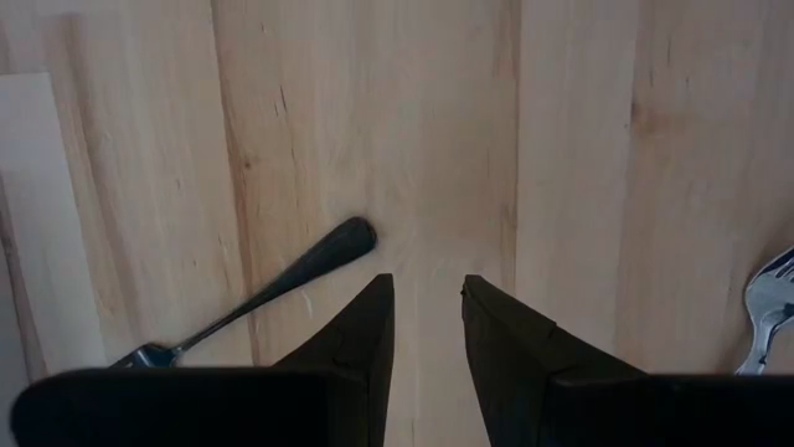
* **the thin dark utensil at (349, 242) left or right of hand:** Left
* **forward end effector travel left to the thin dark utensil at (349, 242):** 8.8 cm
